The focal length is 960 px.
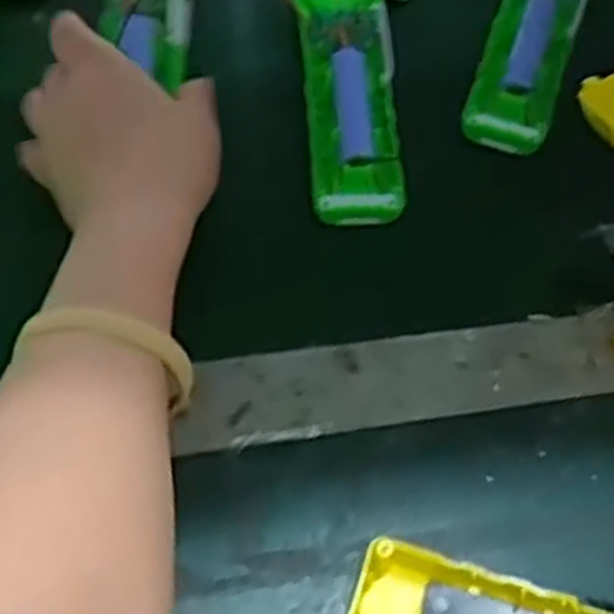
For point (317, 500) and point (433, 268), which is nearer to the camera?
point (317, 500)

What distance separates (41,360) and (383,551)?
5.62 inches

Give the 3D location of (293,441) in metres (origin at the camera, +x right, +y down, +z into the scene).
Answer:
(-0.005, 0.055, 0.392)

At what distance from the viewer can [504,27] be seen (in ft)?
1.72

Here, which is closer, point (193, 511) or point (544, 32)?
point (193, 511)

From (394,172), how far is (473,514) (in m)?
0.17

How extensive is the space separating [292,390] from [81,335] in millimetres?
121

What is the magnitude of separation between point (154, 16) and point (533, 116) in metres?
0.20

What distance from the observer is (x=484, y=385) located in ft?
1.37

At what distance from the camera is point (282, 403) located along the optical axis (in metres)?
0.41

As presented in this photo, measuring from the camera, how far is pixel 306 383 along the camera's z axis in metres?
0.41

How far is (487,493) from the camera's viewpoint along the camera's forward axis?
39.8cm

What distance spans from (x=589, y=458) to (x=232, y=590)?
0.16m

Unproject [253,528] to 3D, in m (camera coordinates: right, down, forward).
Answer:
(-0.021, 0.086, 0.374)

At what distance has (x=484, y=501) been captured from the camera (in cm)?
39.5

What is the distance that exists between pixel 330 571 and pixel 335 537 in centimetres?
1.4

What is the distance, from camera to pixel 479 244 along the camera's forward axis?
598 millimetres

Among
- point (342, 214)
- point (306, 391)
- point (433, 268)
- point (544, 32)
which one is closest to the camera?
point (306, 391)

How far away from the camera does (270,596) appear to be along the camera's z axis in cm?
35.9

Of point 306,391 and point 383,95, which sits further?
point 383,95

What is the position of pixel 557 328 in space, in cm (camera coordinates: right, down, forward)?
(11.5, 1.0, 43.6)

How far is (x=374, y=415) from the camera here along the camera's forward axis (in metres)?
0.40

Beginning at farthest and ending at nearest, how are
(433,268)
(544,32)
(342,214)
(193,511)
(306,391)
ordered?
(433,268) → (544,32) → (342,214) → (306,391) → (193,511)
